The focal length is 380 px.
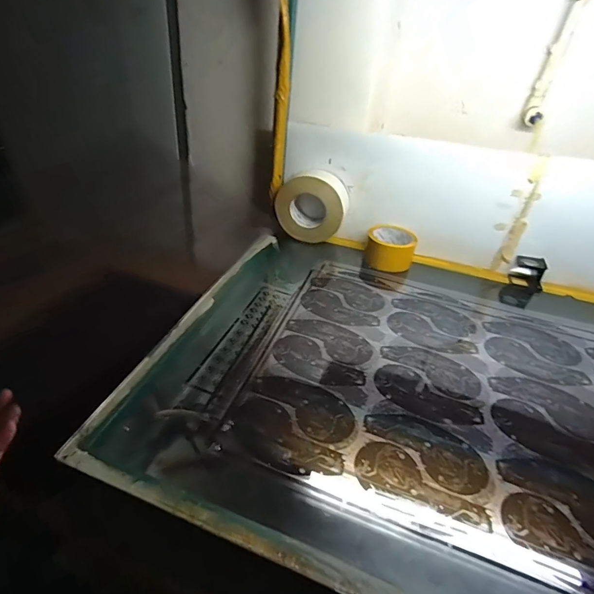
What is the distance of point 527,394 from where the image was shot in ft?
1.769

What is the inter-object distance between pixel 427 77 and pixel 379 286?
0.495 metres

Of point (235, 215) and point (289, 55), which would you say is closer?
point (289, 55)

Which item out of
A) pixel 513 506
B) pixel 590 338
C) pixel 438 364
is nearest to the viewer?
pixel 513 506

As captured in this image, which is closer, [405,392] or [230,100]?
[405,392]

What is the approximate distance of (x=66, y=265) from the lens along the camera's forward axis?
1327mm

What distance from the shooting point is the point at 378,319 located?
638mm

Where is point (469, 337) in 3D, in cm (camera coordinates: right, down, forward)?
(27.0, 6.3, 62.6)

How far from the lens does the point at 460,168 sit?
29.11 inches

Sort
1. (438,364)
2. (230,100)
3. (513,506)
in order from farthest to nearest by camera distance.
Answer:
(230,100)
(438,364)
(513,506)

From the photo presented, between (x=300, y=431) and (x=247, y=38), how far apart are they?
768 millimetres

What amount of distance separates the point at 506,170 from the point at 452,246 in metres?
0.180

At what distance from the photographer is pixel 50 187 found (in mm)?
1299

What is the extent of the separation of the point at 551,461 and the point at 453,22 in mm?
794

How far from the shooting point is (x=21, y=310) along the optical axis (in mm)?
1209

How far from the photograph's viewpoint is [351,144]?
0.778 metres

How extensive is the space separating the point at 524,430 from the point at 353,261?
0.493 meters

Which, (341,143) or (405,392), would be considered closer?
(405,392)

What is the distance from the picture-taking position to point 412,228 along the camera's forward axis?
0.855 metres

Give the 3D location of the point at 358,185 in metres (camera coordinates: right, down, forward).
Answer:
(0.126, -0.232, 0.803)

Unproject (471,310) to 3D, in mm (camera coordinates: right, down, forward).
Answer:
(304, 23, 695)

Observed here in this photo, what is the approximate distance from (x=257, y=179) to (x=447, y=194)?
41.2cm

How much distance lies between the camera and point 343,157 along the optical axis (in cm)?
78.9
